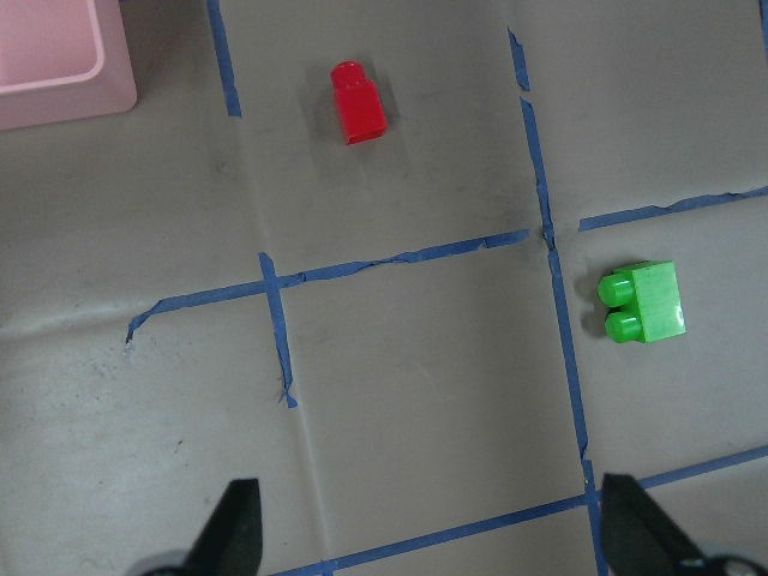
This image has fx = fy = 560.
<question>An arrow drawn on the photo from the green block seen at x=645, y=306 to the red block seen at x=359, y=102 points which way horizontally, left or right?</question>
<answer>left</answer>
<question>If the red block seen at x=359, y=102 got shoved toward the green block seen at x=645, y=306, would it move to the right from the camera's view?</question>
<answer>yes</answer>
